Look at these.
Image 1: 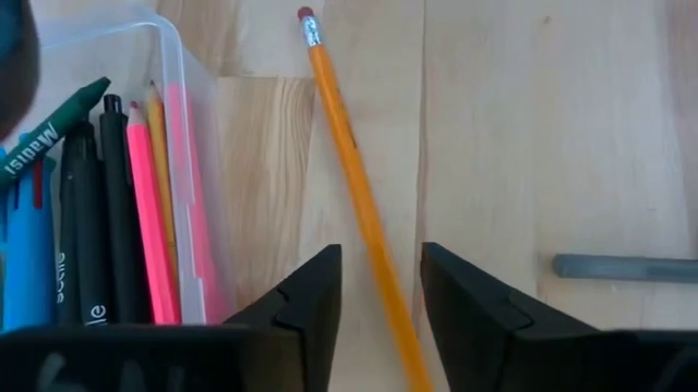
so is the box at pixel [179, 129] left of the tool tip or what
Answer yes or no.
yes
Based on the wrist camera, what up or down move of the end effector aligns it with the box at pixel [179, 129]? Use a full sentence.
In the gripper frame, the box at pixel [179, 129]'s up/down displacement from the approach line is 0.034m up.
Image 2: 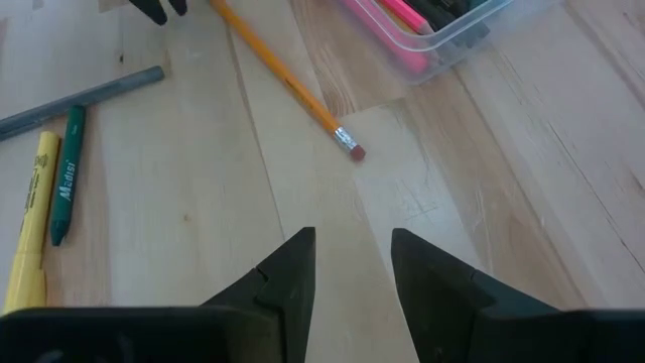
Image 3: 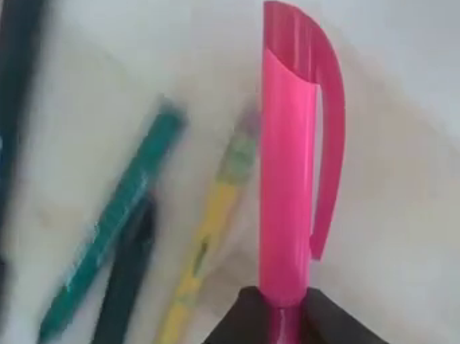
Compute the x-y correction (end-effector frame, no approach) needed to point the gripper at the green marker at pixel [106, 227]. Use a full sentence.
Along its own axes, the gripper should go toward the green marker at pixel [106, 227] by 0.050m to the left and 0.010m up.
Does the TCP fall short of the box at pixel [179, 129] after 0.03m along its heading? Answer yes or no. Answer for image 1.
yes
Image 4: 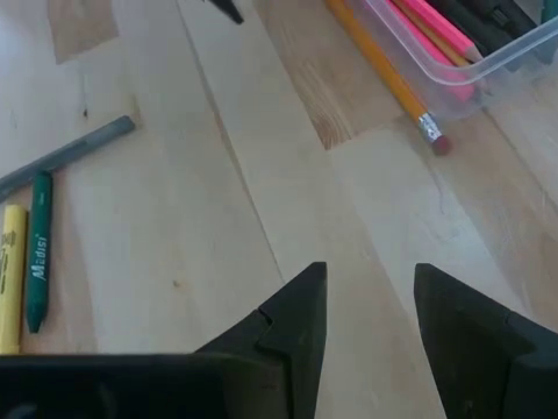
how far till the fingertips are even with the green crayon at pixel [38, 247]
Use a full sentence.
Only counting the approach direction, the green crayon at pixel [38, 247] is forward of the fingertip plane by 0.082m.
